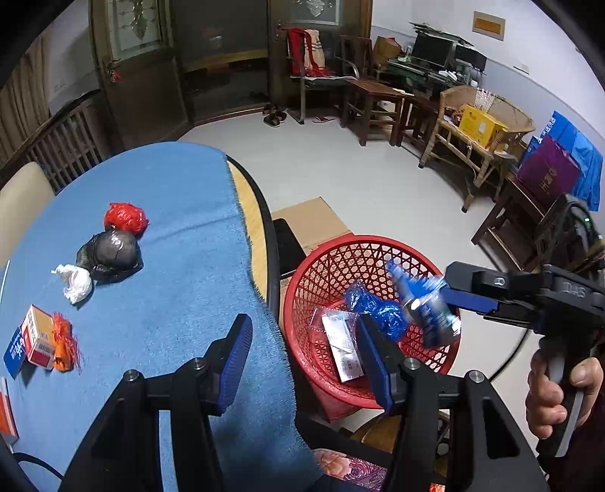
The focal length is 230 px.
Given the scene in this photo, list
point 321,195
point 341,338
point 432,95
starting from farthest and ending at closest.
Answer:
1. point 432,95
2. point 321,195
3. point 341,338

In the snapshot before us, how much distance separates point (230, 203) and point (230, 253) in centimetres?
9.0

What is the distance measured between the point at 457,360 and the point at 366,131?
5.337 feet

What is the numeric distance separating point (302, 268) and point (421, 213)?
3.786 feet

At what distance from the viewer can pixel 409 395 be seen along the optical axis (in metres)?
0.062

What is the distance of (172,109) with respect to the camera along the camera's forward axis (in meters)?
1.600

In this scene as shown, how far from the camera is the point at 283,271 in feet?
1.460

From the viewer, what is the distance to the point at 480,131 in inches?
36.21

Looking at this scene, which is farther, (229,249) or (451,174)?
(451,174)

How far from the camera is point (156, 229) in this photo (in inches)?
11.13

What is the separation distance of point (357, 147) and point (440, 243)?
1006mm

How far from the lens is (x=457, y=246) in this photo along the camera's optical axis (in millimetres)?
1046

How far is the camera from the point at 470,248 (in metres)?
1.039

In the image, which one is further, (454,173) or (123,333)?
(454,173)

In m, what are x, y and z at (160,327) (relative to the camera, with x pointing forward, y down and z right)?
(0.202, 0.070, -0.147)

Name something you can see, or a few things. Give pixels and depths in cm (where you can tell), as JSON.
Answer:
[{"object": "white wad", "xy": [76, 282]}, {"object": "dark grey bag ball", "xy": [110, 254], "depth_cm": 20.6}, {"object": "red lattice basket", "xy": [373, 261], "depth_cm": 36.3}, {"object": "counter", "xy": [151, 212], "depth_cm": 30.5}, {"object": "crumpled blue bag", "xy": [378, 309], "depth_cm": 35.7}, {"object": "small red-and-white box", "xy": [38, 335]}]

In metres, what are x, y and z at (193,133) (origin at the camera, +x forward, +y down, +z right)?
(1.898, -1.274, -1.086)

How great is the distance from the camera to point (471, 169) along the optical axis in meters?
1.205
